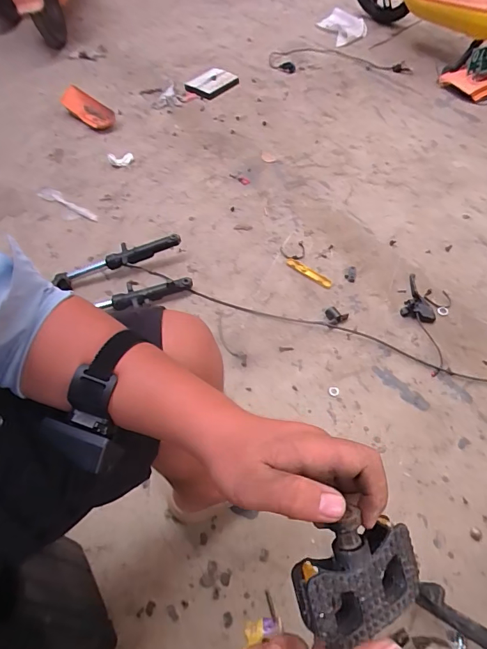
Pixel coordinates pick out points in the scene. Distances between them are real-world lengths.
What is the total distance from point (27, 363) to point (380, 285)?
1001 millimetres

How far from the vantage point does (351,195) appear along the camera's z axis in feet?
4.669

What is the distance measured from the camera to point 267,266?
1.231 meters

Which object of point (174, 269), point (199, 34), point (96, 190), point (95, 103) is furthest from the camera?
point (199, 34)

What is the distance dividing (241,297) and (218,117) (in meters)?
0.894

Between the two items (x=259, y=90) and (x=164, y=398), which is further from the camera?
(x=259, y=90)

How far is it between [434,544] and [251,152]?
135.1 cm

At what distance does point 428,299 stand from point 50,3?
2.114 metres

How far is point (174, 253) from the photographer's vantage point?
4.153 ft

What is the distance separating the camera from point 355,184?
1457 millimetres

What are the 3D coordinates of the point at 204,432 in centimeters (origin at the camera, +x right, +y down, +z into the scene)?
(-2.8, 7.9, 30.3)

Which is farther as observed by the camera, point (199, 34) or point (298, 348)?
point (199, 34)

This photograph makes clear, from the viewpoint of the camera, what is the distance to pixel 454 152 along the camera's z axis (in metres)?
1.533

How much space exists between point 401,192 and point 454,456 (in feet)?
2.991

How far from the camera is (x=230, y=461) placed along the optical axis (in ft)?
0.921

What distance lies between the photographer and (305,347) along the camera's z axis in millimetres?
1072

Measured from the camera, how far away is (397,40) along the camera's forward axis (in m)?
2.178

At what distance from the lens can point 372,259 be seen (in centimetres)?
124.0

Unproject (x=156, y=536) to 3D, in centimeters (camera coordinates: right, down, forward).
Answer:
(-17.6, 43.0, 84.7)

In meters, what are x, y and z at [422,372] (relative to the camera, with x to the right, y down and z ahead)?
(0.444, 0.118, 1.032)

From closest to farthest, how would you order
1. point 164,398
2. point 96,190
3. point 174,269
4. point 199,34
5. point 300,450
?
1. point 300,450
2. point 164,398
3. point 174,269
4. point 96,190
5. point 199,34

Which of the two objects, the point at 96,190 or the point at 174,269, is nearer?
the point at 174,269

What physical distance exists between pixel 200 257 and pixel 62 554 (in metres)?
0.826
